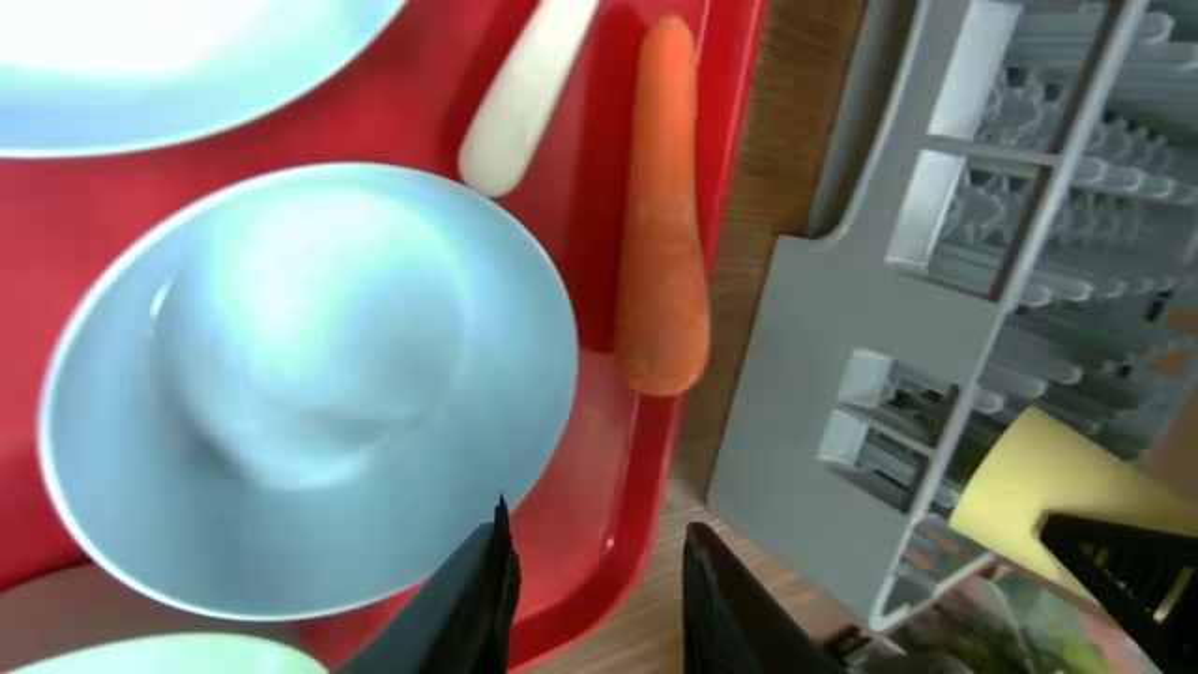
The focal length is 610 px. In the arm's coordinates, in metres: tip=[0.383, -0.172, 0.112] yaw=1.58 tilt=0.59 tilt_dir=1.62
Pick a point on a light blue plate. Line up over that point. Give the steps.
Light blue plate: pixel (309, 390)
Going straight down, the gripper lands at: (379, 311)
Gap right in the image: about -0.024 m
Gap up in the image: about -0.020 m
Image right, in the arm's axes = (cos(yaw), sin(yaw)) = (cos(1.58), sin(1.58)) = (-0.009, 1.000)
Image up, in the arm's axes = (-sin(yaw), cos(yaw)) = (-1.000, -0.009)
Move = gap right * image right + gap up * image up = -0.024 * (-0.009, 1.000) + (-0.020) * (-1.000, -0.009) = (0.020, -0.024) m
Goal = tip + move = (0.383, -0.172) + (0.020, -0.024) = (0.403, -0.196) m
Length of the move = sqrt(0.020^2 + (-0.024)^2) = 0.031 m
Already lined up (within 0.02 m)? 0.031 >= 0.02, so no
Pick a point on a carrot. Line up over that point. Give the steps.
Carrot: pixel (663, 311)
Going straight down, the gripper lands at: (379, 311)
Gap right in the image: about 0.092 m
Gap up in the image: about -0.011 m
Image right, in the arm's axes = (cos(yaw), sin(yaw)) = (cos(1.58), sin(1.58)) = (-0.009, 1.000)
Image up, in the arm's axes = (-sin(yaw), cos(yaw)) = (-1.000, -0.009)
Move = gap right * image right + gap up * image up = 0.092 * (-0.009, 1.000) + (-0.011) * (-1.000, -0.009) = (0.010, 0.092) m
Goal = tip + move = (0.383, -0.172) + (0.010, 0.092) = (0.393, -0.080) m
Length of the move = sqrt(0.010^2 + 0.092^2) = 0.093 m
Already lined up (within 0.02 m)? 0.093 >= 0.02, so no
